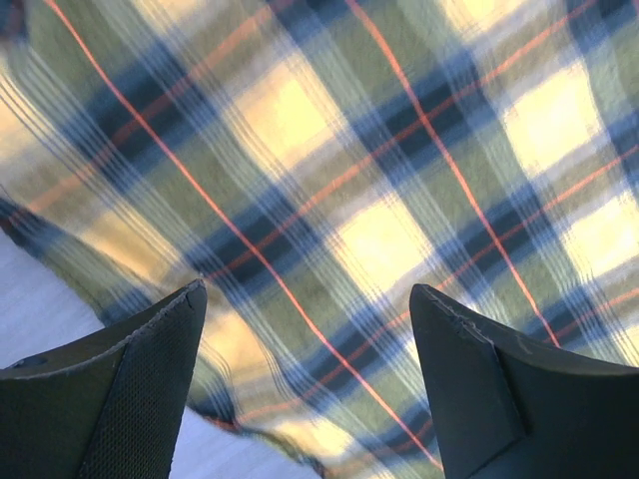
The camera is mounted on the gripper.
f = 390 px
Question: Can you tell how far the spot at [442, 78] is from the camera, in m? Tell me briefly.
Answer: The depth of the spot at [442, 78] is 0.228m.

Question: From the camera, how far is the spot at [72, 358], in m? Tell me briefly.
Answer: The spot at [72, 358] lies at roughly 0.077m from the camera.

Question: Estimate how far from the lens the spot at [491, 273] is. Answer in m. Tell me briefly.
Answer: The spot at [491, 273] is at a depth of 0.281m.

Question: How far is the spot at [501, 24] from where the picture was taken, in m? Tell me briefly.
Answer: Looking through the camera, the spot at [501, 24] is about 0.220m away.

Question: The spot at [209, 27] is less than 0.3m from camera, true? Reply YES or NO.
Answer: YES

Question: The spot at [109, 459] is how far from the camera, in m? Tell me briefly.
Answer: In this image, the depth of the spot at [109, 459] is roughly 0.079m.

